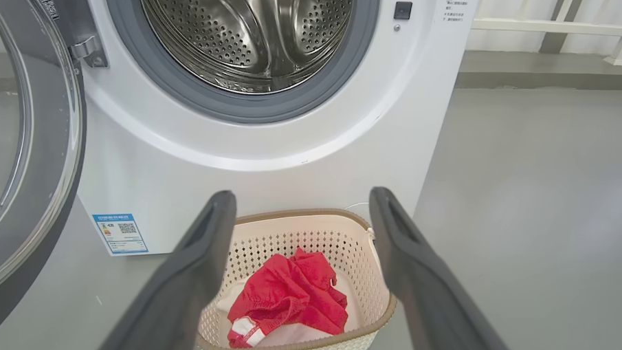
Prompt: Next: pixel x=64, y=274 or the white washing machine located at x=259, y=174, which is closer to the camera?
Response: The white washing machine located at x=259, y=174.

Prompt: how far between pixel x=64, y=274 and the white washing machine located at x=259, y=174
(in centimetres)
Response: 42.3 cm.

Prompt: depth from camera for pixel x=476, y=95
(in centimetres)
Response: 122.1 cm.

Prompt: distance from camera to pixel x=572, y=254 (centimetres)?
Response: 67.1 cm.

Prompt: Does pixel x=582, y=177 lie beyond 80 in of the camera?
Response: Nope.

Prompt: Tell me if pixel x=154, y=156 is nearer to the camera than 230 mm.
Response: Nope.

